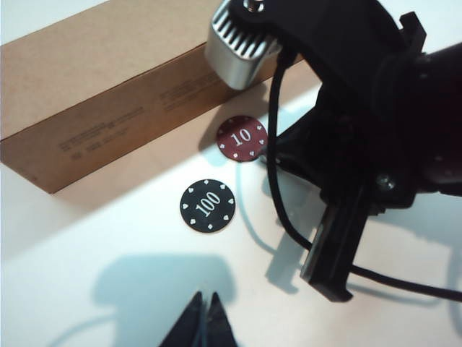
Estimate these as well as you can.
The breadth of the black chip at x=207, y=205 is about 3.8 cm.
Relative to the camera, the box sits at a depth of 18.4 cm.
